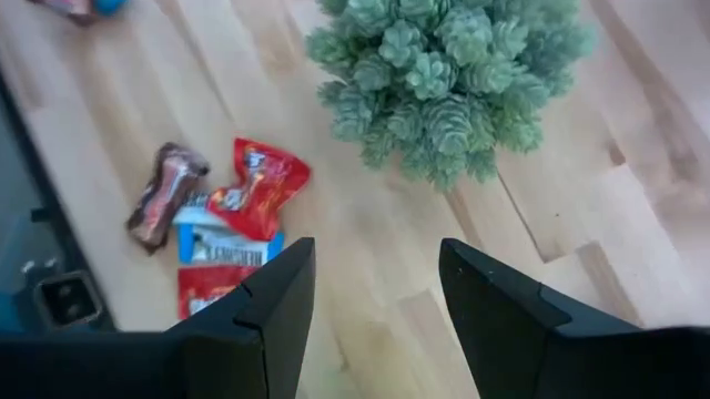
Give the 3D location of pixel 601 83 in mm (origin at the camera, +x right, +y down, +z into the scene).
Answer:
(190, -86, 272)

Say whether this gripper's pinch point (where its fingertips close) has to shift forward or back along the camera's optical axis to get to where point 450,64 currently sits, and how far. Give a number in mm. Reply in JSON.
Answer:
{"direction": "forward", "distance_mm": 44}

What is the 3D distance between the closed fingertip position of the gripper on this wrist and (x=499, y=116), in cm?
11.1

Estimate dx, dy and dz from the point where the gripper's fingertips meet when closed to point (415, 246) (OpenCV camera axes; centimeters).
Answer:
(4.0, 2.2, 18.4)

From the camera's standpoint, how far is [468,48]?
0.485 ft

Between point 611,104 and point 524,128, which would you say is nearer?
point 524,128

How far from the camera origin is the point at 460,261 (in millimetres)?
91

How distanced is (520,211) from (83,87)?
406mm

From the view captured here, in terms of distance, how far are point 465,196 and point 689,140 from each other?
166mm

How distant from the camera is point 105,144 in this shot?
33.4 cm

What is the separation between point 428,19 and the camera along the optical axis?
16.0 centimetres

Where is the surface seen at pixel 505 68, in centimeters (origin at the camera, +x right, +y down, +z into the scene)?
(6.7, -5.7, 15.9)

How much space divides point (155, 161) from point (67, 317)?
0.483ft

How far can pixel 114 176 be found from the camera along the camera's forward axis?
333 millimetres

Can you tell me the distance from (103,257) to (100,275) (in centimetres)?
1.7

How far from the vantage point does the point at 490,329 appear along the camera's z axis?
0.257 feet

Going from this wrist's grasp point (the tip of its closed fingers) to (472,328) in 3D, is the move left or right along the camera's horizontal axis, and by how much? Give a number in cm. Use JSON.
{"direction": "right", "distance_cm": 1.8}

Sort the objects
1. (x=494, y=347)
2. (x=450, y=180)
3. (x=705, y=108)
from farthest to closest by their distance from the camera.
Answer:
(x=705, y=108) → (x=450, y=180) → (x=494, y=347)

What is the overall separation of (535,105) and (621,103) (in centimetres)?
15.5

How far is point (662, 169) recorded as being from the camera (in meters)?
0.266

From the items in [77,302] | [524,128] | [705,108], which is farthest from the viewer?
[77,302]

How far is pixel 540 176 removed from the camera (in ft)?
0.915

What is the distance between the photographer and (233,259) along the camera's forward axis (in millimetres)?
302

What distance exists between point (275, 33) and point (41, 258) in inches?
11.50

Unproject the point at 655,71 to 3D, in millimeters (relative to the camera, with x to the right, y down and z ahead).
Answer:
(226, -93, 267)

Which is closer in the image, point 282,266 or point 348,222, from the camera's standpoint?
point 282,266

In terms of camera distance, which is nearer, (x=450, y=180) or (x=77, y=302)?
(x=450, y=180)
